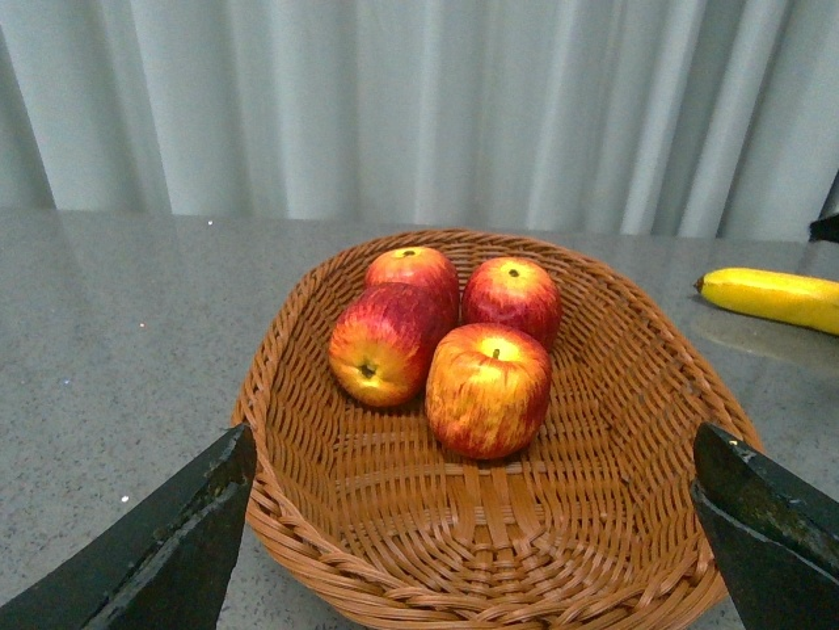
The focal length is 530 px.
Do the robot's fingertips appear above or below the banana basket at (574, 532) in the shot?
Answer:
Above.
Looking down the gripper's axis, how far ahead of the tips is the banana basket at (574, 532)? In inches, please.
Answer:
Roughly 3.4 in.
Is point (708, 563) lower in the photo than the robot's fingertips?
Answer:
Yes.
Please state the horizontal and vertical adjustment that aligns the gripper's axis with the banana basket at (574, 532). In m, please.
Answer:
Right 0.065 m / down 0.140 m.
